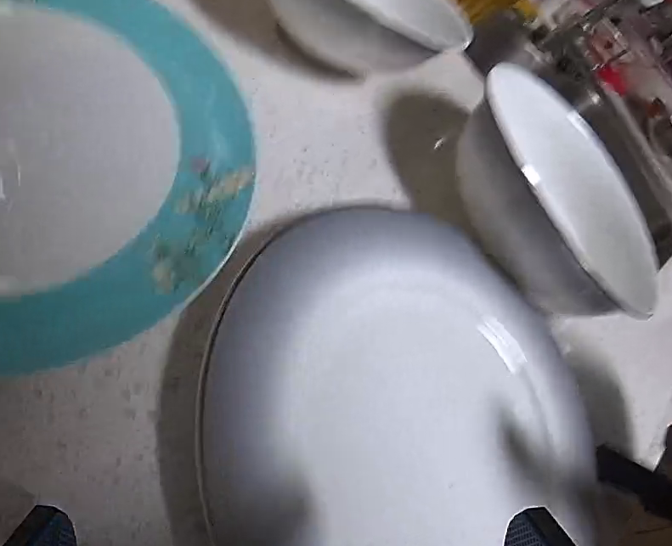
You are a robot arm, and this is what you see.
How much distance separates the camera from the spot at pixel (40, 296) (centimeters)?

approx. 13.4 cm

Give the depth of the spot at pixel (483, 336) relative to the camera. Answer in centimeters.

approx. 25.2 cm

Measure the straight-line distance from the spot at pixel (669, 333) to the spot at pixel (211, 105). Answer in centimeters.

approx. 52.2 cm

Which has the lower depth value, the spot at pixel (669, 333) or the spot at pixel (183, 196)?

the spot at pixel (183, 196)

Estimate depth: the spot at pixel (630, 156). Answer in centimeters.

approx. 87.5 cm

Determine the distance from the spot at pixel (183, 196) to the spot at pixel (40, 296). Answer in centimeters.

approx. 6.3 cm

